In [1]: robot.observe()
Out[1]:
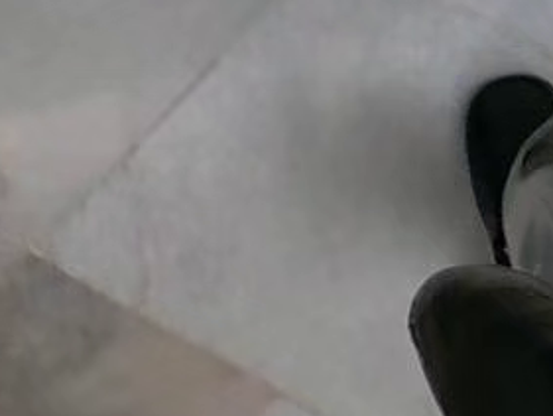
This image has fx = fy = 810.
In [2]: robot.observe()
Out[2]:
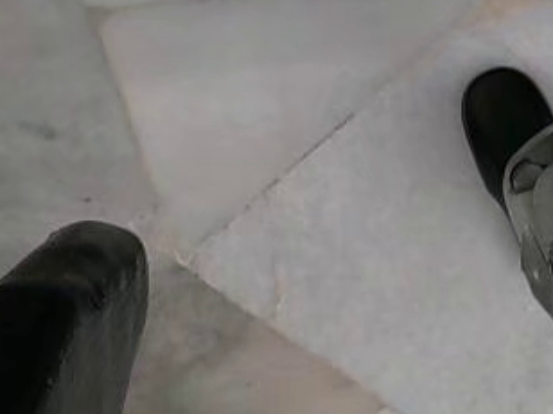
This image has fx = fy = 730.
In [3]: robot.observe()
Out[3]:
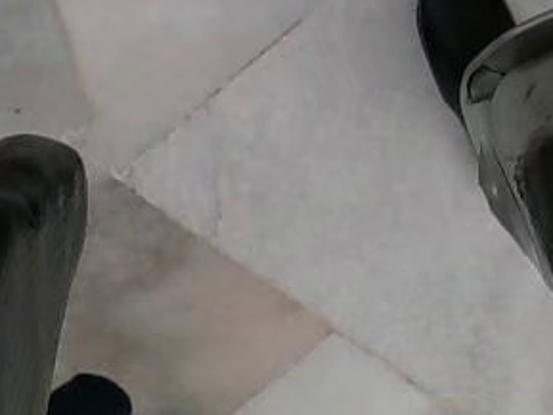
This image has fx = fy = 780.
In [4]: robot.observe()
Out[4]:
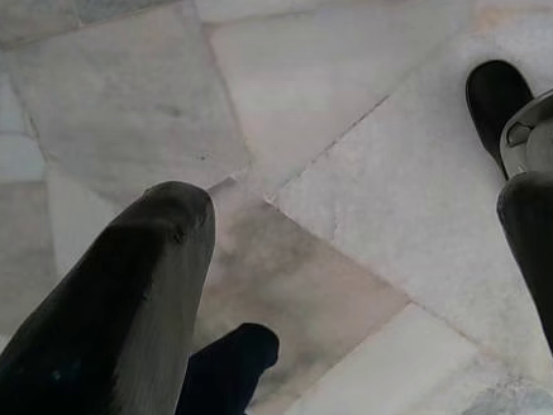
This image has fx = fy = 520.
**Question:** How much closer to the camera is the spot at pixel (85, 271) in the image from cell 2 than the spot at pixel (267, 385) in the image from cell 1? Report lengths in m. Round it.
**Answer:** 0.57 metres.

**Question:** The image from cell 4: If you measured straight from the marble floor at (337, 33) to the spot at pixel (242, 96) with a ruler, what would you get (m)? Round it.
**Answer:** 0.14 metres.

